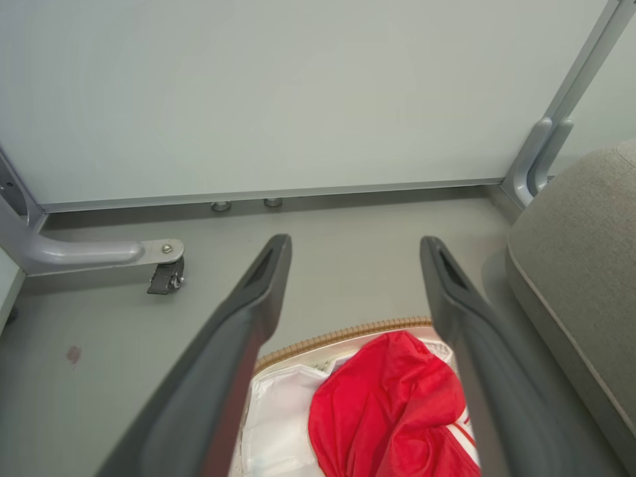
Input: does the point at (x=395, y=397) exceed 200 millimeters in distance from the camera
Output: yes
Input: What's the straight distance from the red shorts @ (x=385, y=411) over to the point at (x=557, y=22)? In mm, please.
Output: I get 649 millimeters.
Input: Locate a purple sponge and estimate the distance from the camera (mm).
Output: This photo doesn't show any purple sponge.
